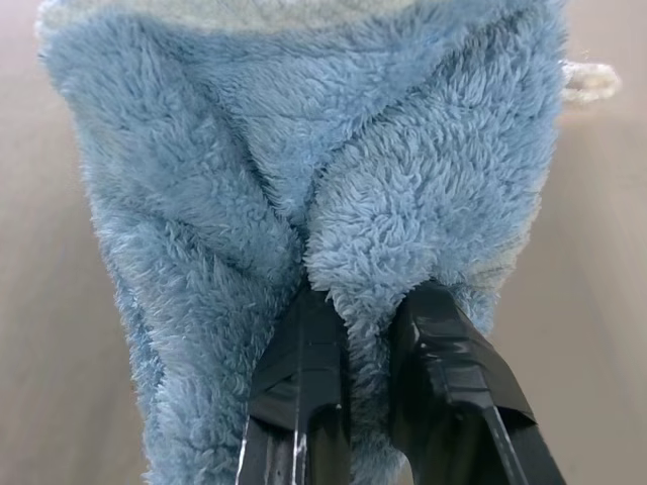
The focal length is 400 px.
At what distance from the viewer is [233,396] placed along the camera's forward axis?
7.1 cm

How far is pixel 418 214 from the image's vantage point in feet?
0.228

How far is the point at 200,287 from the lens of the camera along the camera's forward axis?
75mm

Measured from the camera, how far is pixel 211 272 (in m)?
0.076

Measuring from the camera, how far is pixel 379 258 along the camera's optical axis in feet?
0.224

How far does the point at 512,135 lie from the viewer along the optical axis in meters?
0.071

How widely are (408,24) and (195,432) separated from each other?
0.077m

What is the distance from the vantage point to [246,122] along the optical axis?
0.238 feet

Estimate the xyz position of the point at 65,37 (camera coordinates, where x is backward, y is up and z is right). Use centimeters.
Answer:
(-6.2, 3.2, -4.0)

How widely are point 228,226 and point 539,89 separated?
6.0 centimetres

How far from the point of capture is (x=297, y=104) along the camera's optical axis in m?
0.070

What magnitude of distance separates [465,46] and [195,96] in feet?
0.155

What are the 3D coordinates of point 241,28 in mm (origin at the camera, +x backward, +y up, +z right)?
(-64, 35, -13)

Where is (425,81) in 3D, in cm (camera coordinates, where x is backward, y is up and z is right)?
(-7.0, 2.8, 1.9)

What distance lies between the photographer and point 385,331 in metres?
0.070

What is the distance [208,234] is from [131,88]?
0.028 meters

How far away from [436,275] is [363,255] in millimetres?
16

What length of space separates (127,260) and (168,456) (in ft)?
0.116
